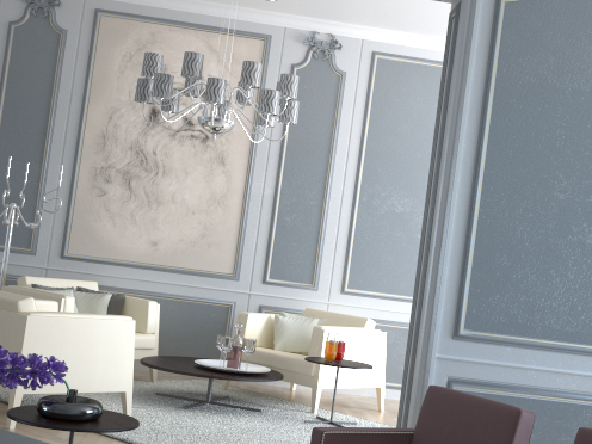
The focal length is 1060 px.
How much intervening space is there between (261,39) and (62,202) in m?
1.88

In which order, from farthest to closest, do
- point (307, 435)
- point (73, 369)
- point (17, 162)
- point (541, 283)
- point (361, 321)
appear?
point (17, 162) > point (361, 321) > point (307, 435) > point (73, 369) > point (541, 283)

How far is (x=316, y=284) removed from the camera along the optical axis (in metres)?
7.91

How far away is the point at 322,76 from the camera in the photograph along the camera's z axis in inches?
313

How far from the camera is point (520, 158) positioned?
170 inches

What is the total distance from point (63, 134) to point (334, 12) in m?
2.16

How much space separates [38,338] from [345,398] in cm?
301

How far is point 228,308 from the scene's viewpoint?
25.9ft

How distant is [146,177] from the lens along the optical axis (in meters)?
7.87

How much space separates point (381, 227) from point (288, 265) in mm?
755

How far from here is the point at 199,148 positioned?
311 inches

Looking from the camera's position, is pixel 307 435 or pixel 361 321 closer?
pixel 307 435

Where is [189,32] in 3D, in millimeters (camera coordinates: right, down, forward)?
(-783, -1398, 7909)

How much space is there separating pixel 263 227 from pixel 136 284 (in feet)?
3.31

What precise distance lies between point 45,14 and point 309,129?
2.08 m

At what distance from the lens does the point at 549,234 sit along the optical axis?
431cm

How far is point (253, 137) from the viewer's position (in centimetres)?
791

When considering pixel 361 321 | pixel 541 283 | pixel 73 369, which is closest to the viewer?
pixel 541 283

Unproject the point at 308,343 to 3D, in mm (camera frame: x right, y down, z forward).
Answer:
(89, 829, 7257)

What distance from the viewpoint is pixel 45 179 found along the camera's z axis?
25.7ft

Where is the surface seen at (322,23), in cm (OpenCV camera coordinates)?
(20, -149, 792)

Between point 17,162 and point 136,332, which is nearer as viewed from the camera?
point 136,332
